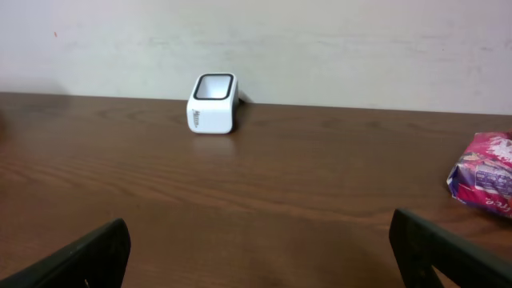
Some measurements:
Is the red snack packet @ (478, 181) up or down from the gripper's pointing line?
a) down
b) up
a
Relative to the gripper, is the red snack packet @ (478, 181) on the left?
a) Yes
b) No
b
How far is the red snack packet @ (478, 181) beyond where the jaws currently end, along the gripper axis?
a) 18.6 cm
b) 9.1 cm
a
